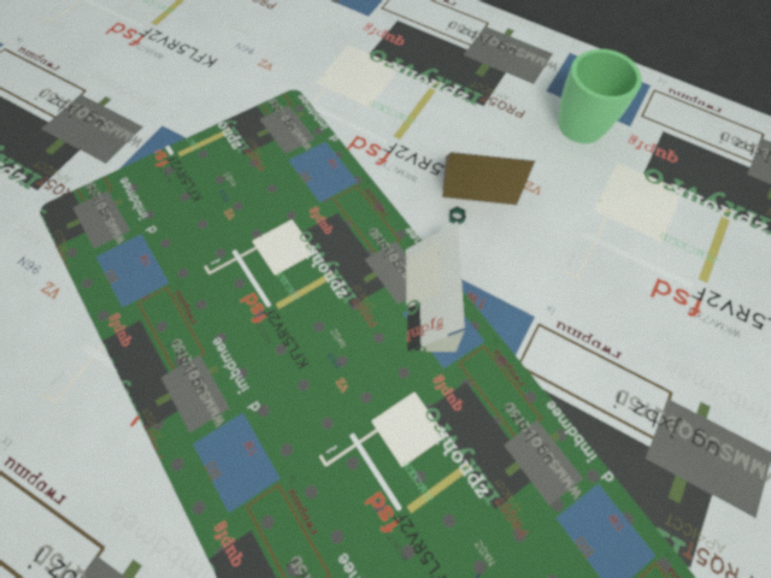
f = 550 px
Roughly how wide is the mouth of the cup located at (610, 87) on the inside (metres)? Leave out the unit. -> 0.048
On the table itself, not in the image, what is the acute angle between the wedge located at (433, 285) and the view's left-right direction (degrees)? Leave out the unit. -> 90
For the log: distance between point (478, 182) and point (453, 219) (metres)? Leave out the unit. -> 0.035
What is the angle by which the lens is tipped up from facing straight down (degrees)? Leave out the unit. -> 26
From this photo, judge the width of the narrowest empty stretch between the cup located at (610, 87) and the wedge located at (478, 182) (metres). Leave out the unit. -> 0.053
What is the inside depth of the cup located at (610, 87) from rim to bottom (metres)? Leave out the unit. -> 0.055
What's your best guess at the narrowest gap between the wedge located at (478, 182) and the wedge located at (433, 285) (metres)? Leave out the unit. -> 0.049
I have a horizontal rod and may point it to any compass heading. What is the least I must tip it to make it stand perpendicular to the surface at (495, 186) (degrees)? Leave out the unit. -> 0
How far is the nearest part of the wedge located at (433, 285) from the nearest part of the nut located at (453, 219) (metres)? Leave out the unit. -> 0.024
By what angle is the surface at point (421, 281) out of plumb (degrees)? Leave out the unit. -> 40
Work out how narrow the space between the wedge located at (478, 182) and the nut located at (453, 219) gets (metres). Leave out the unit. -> 0.011
